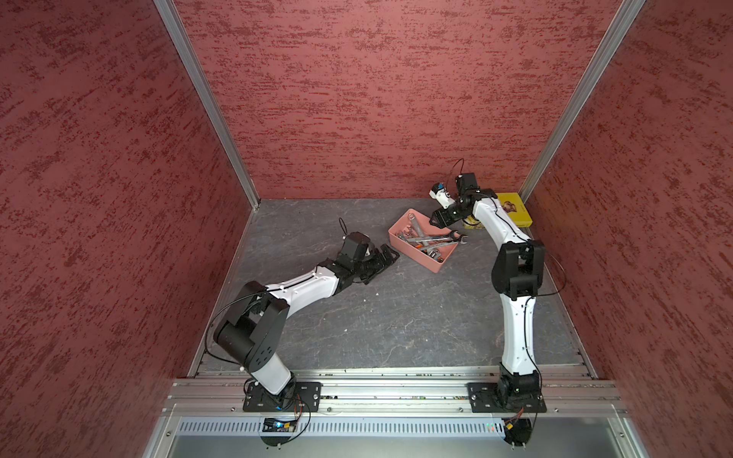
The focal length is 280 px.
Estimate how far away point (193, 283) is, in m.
0.858
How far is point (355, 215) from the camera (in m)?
1.188
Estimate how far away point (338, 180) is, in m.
1.188
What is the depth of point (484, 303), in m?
0.943
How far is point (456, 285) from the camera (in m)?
0.979
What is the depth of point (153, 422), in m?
0.712
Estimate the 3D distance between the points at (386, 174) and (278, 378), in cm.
82.6
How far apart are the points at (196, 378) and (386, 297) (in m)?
0.612
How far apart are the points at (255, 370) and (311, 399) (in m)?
0.361
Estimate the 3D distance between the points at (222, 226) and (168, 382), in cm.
49.9
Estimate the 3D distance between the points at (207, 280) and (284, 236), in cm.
30.5
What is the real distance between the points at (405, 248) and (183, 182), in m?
0.716
